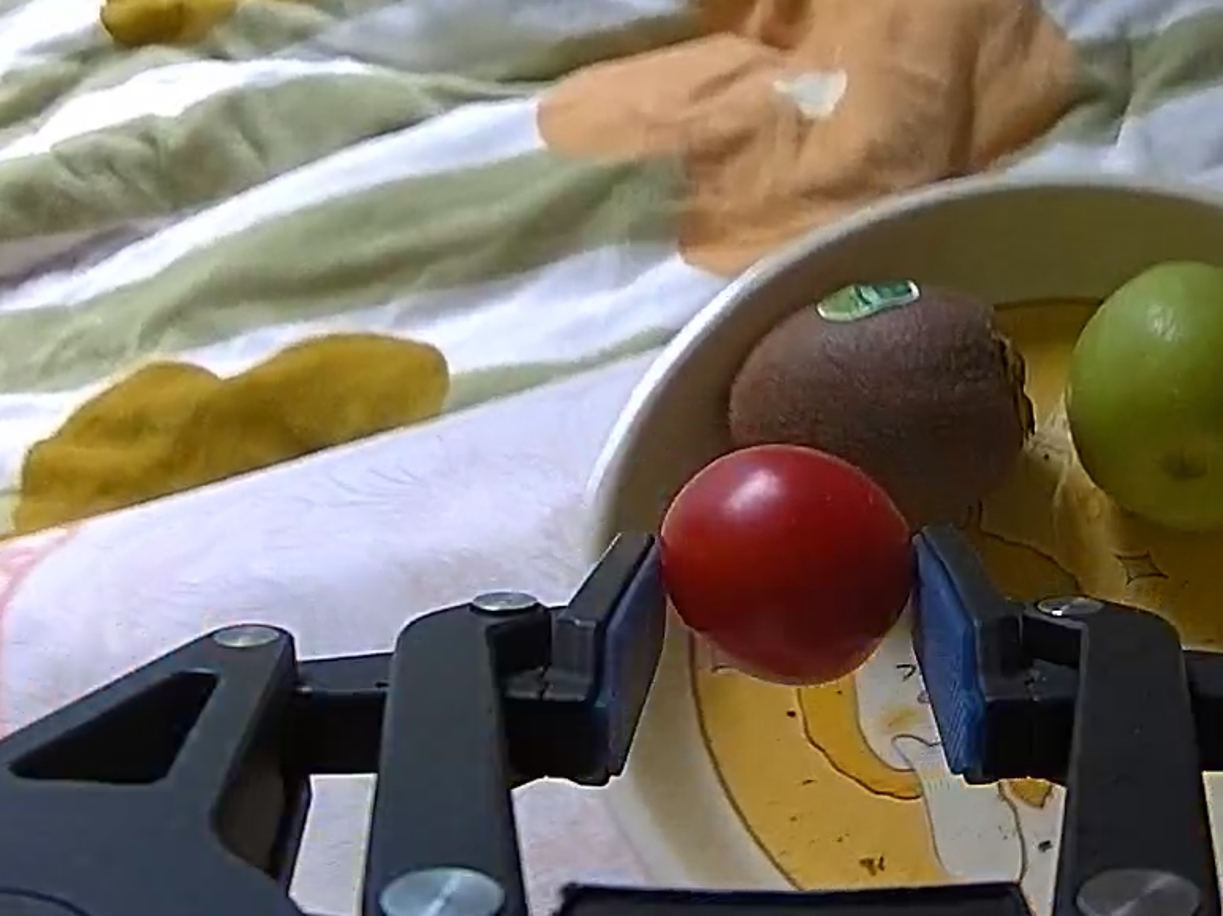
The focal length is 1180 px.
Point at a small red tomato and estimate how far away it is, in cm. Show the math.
Location: (790, 565)
Opposite edges: (689, 483), (883, 638)
Size in the image = √((883 − 689)² + (638 − 483)²) = 248 px
True size ≈ 3.1 cm
Distance from the camera = focal length × true size / size in the image = 1180 × 3.1 / 248 = 14.8 cm
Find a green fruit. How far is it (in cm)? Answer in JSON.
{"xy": [1190, 391], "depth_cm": 21.3}
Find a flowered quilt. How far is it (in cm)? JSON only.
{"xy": [494, 19], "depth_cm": 68.0}
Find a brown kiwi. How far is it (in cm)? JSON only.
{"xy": [882, 391], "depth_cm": 23.1}
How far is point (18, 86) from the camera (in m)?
0.716
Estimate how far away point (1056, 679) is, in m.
0.105
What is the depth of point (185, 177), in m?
0.642
